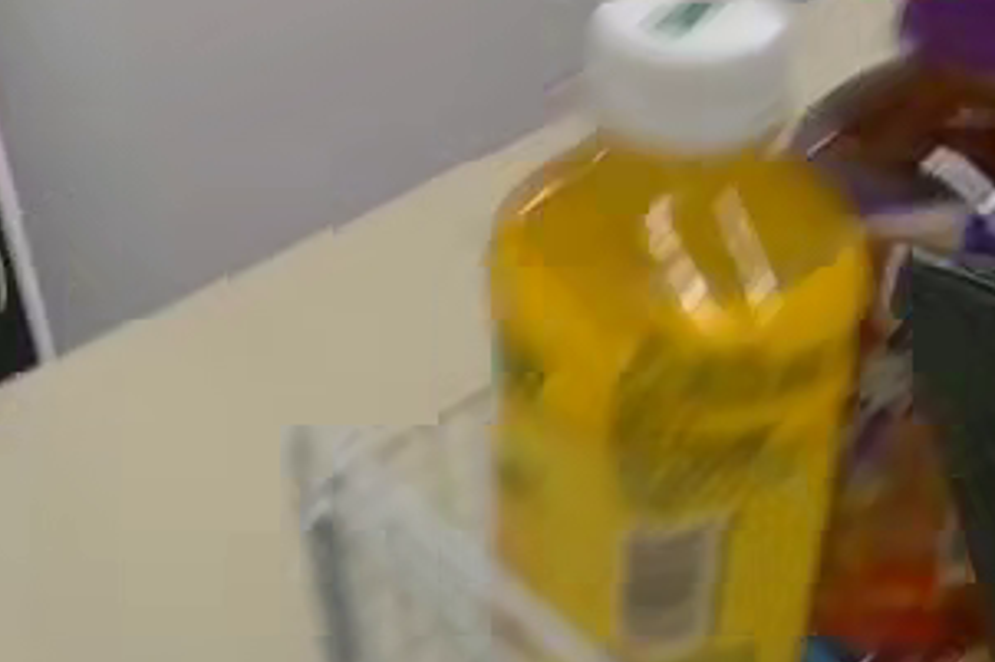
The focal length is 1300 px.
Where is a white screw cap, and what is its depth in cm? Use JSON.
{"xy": [686, 47], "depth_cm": 19.6}
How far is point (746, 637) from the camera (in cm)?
23.3
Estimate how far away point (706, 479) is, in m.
0.21
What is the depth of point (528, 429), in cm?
22.6
